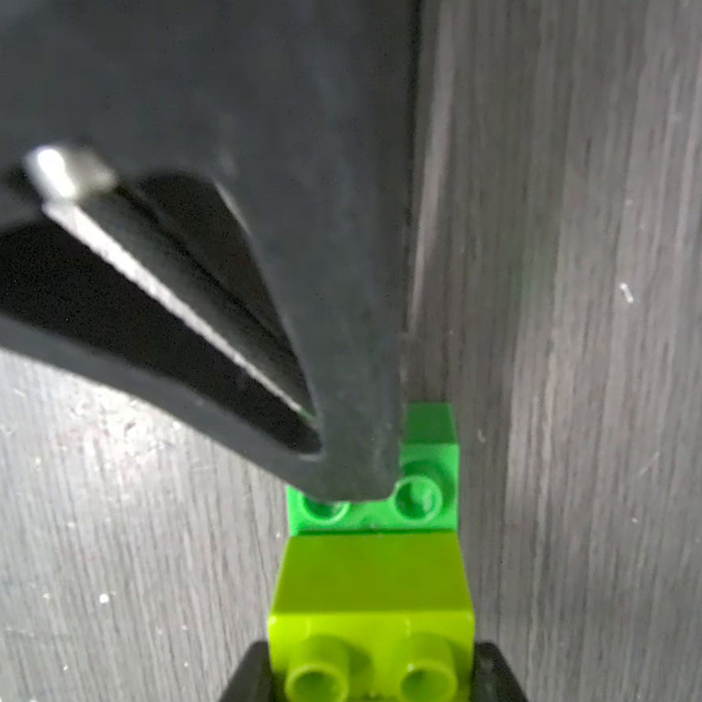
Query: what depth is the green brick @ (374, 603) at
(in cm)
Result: 8.5 centimetres.
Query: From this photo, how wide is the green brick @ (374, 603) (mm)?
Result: 32 millimetres.
